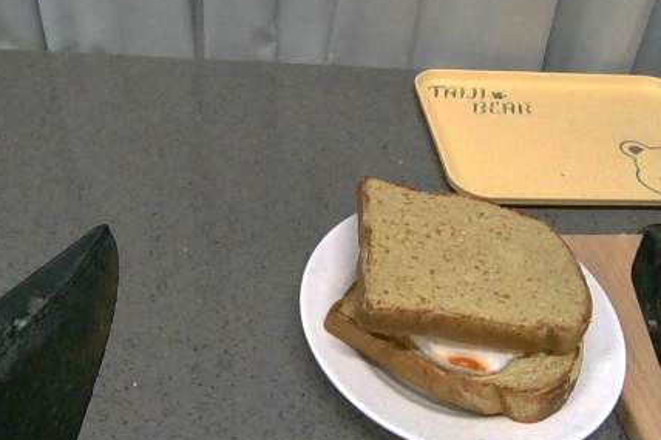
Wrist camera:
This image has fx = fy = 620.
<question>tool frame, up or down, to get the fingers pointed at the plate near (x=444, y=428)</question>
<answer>down</answer>
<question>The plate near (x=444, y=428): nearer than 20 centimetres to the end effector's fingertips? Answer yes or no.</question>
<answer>no</answer>
